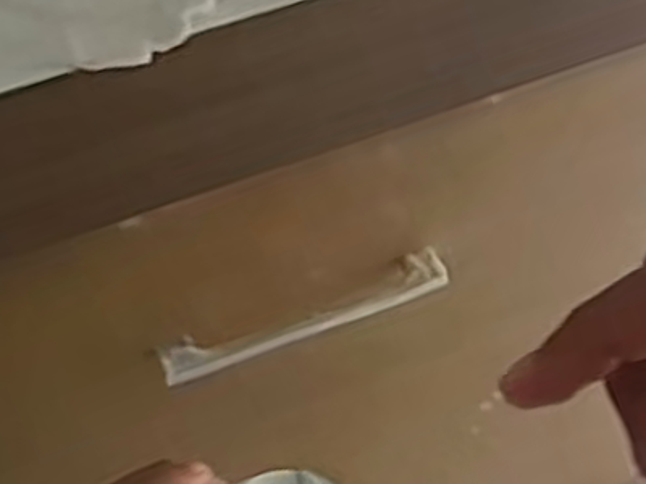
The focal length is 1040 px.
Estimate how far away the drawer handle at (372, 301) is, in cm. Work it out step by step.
Edges: (164, 373), (444, 265)
True size: about 18.9 cm
Size in the image = sqrt((444 - 164)^2 + (373 - 265)^2) = 300 px
Depth = focal length * true size / size in the image = 1040 * 18.9 / 300 = 65.5 cm
